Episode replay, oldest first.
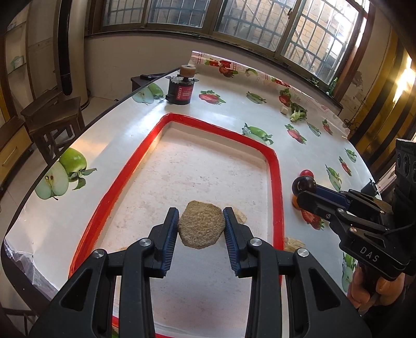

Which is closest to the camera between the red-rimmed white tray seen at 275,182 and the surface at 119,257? surface at 119,257
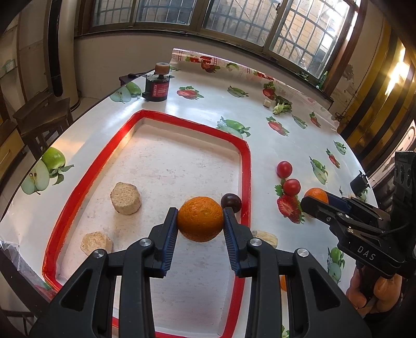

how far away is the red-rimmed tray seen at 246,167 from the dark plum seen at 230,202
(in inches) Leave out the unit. 3.0
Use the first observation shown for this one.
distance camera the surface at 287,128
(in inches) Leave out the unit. 16.3
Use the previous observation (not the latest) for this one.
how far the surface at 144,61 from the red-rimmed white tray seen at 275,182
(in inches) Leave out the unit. 62.2
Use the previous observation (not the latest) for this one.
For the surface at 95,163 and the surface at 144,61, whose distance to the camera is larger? surface at 144,61
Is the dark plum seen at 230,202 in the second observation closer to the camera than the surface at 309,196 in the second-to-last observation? no
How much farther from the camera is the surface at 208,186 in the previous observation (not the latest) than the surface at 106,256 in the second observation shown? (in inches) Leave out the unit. 6.1
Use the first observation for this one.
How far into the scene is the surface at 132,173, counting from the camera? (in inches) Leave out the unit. 8.1
